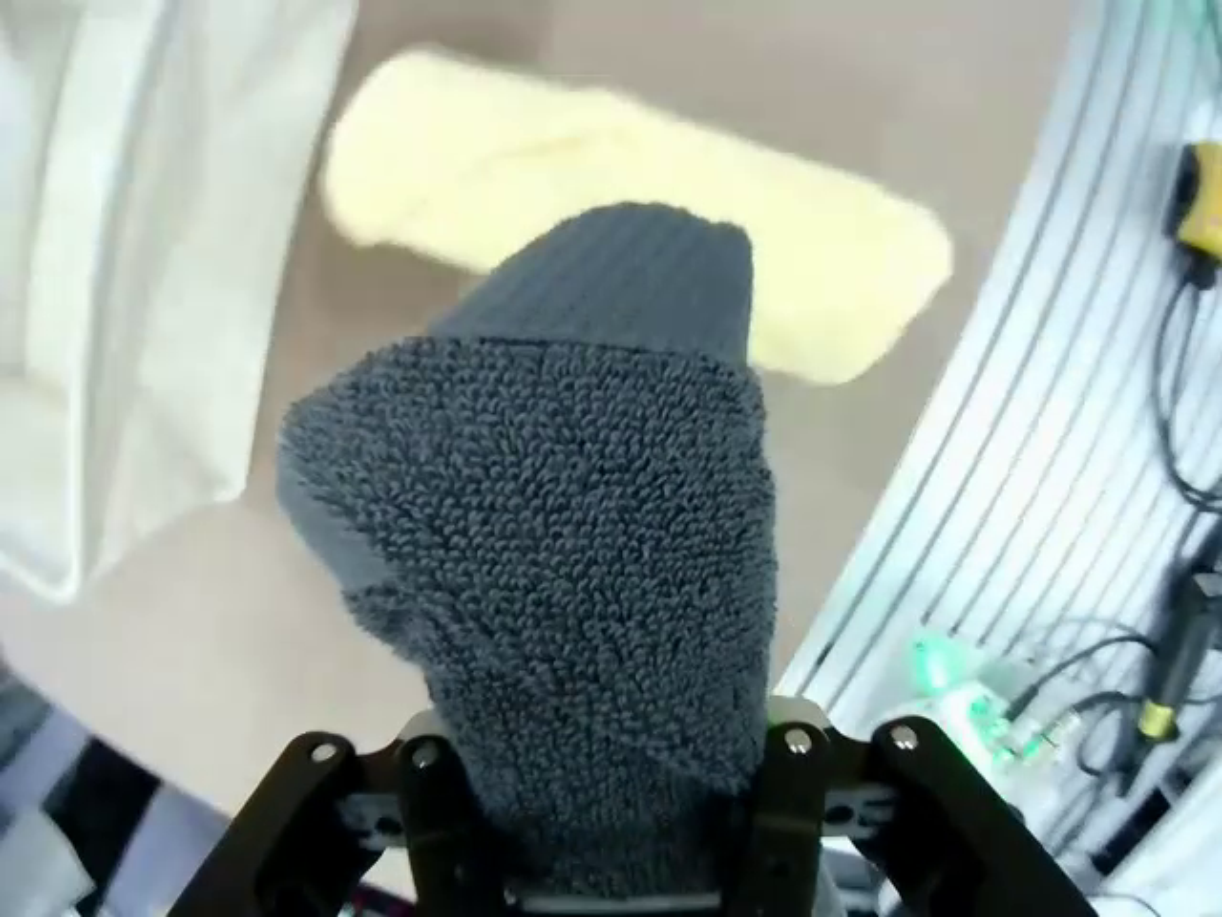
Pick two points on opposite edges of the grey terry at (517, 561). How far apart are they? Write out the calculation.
True size ≈ 6.2 cm
Opposite edges: (337, 580), (774, 535)
Size in pixels = √((774 − 337)² + (580 − 535)²) = 439 px
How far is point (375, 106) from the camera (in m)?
0.21
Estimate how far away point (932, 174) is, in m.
0.26
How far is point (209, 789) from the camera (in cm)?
43.5
